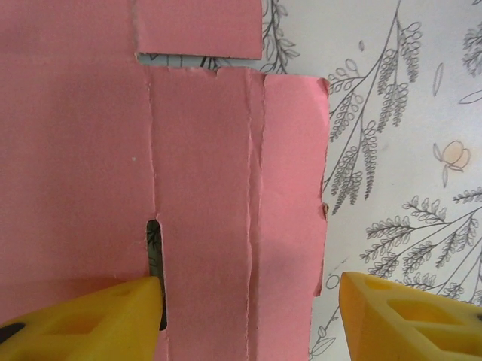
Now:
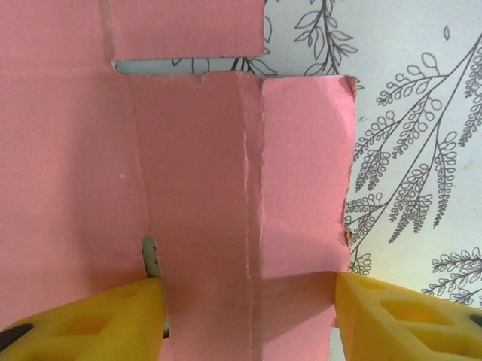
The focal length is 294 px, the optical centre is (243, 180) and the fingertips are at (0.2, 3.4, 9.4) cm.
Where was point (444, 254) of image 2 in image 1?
[375, 223]
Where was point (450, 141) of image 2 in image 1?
[371, 128]
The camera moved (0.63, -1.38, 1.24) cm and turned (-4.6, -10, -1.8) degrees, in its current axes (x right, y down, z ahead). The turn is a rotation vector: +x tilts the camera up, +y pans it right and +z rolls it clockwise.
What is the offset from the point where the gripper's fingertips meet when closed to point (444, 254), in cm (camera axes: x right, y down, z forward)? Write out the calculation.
In image 1: (375, 223)
Lens distortion: small
Without the rotation = (375, 223) rotated by (4.6, 10, 1.8) degrees = (440, 208)
Shift in y = 208 − 254 = -46 px
Pixels from centre = 208 − 180 = 28 px
Depth = (focal length × move down − pixels from centre × move ahead) ÷ shift = (294 × (-1.38) − 28 × 1.24) ÷ (-46) = (-405.72 − 34.72) ÷ (-46) = -440.44 ÷ (-46) = 9.6 cm
Right of the camera = (x − centre x) × depth ÷ focal length = (444 − 243) × 9.6 ÷ 294 = 6.6 cm
Down from the camera = (y − centre y) × depth ÷ focal length = (254 − 180) × 9.6 ÷ 294 = 2.4 cm
From the fingertips = (right, down, depth) − fingertips = (6.6, 2.4, 9.6) − (0.2, 3.4, 9.4) = (6.4, -1.0, 0.2) cm
If I closed now, would that point be between the fingertips? no
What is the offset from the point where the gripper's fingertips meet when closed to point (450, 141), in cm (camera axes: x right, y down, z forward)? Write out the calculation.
In image 1: (371, 128)
Lens distortion: small
Without the rotation = (371, 128) rotated by (4.6, 10, 1.8) degrees = (443, 102)
Shift in y = 102 − 141 = -39 px
Pixels from centre = 102 − 180 = -78 px
Depth = (focal length × move down − pixels from centre × move ahead) ÷ shift = (294 × (-1.38) − (-78) × 1.24) ÷ (-39) = (-405.72 − (-96.72)) ÷ (-39) = -309 ÷ (-39) = 7.9 cm
Right of the camera = (x − centre x) × depth ÷ focal length = (450 − 243) × 7.9 ÷ 294 = 5.6 cm
Down from the camera = (y − centre y) × depth ÷ focal length = (141 − 180) × 7.9 ÷ 294 = -1.0 cm
From the fingertips = (right, down, depth) − fingertips = (5.6, -1.0, 7.9) − (0.2, 3.4, 9.4) = (5.4, -4.4, -1.5) cm
If I closed now, would that point be between the fingertips? no
